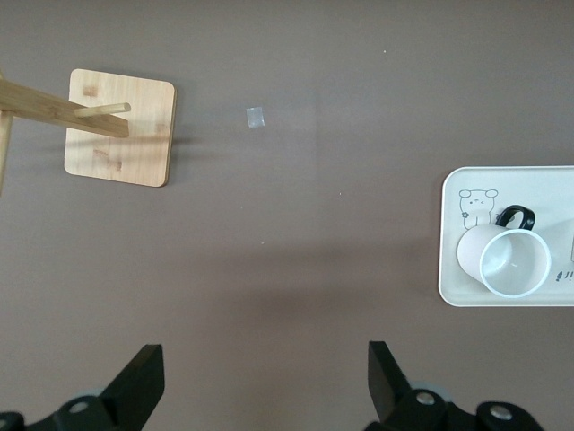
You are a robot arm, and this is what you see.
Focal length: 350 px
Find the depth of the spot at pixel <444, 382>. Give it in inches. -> ~22.4 in
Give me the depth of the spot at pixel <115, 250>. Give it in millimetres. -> ~562 mm
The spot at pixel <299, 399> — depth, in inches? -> ~22.9 in
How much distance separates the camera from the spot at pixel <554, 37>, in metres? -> ~0.504 m
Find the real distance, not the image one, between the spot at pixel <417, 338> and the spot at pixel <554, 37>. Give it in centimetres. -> ~49.7 cm
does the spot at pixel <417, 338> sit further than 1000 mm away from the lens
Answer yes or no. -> no
